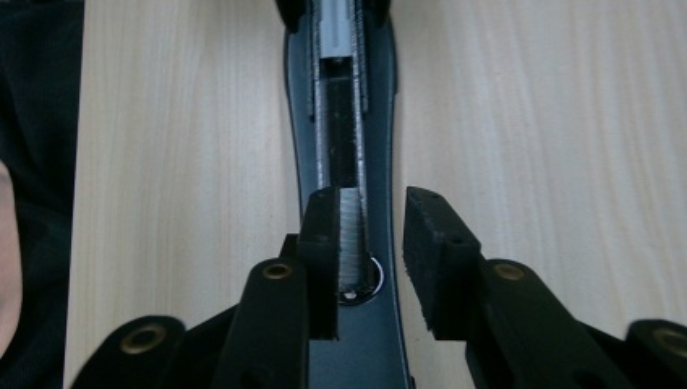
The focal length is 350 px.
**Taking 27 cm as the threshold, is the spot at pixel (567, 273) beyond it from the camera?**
No

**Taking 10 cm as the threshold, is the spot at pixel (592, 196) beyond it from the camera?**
Yes

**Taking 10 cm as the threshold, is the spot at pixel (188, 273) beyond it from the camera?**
Yes

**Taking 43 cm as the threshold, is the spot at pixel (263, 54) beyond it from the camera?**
No

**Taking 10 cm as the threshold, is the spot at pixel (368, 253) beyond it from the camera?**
Yes

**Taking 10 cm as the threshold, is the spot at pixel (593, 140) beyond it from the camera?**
Yes

